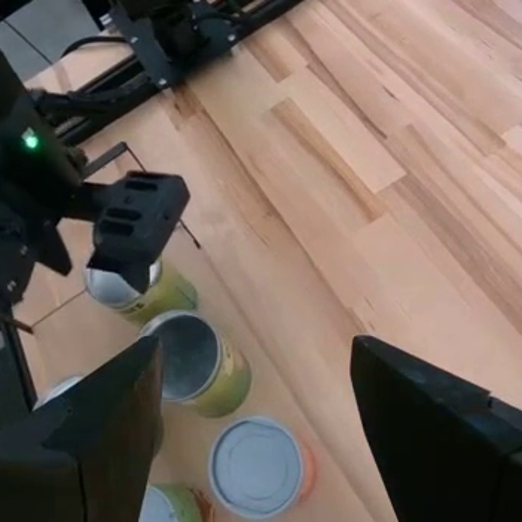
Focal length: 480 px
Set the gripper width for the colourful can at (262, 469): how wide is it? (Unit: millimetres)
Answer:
65mm
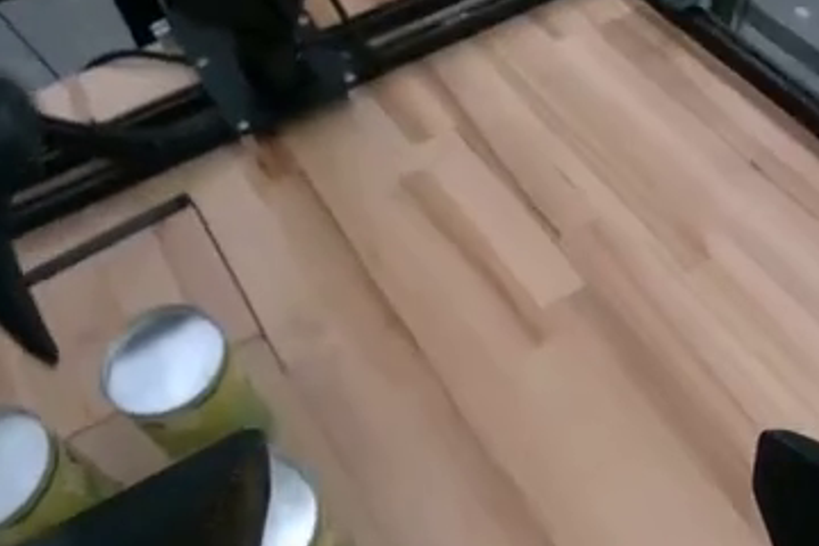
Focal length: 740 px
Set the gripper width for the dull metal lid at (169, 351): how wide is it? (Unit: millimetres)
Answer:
64mm
